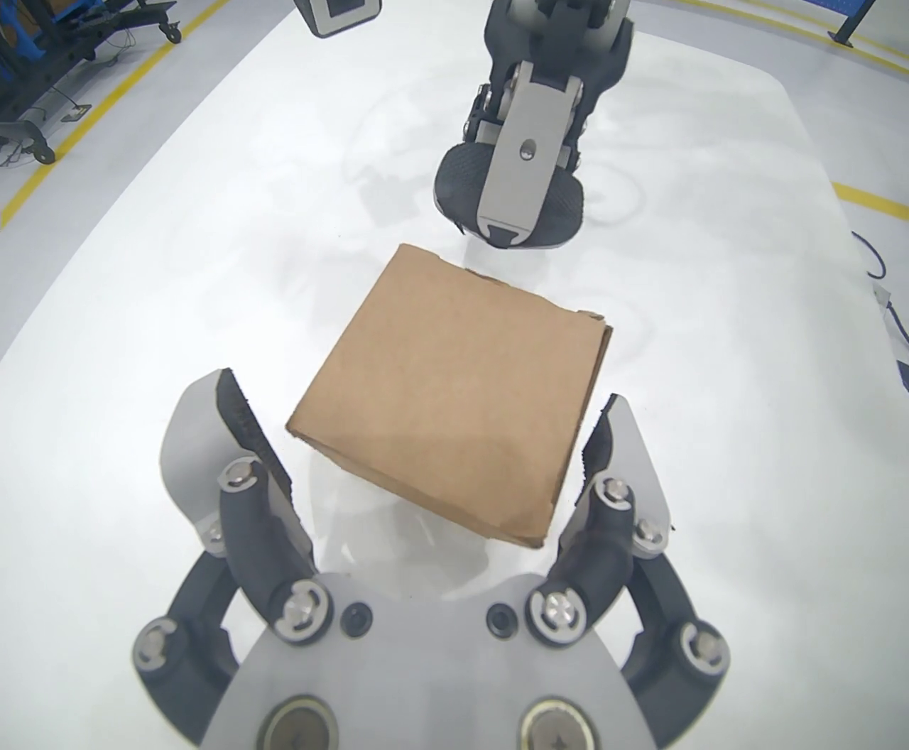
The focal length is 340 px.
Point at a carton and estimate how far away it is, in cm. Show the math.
Position in the image: (456, 399)
Edges: (333, 348), (576, 438)
Size in the image = √((576 - 333)² + (438 - 348)²) = 259 px
Actual size ≈ 7.9 cm
Distance = focal length · actual size / size in the image = 340 · 7.9 / 259 = 10.4 cm
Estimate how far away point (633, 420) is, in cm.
10.7
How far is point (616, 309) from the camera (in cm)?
21.8
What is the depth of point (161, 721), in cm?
12.5
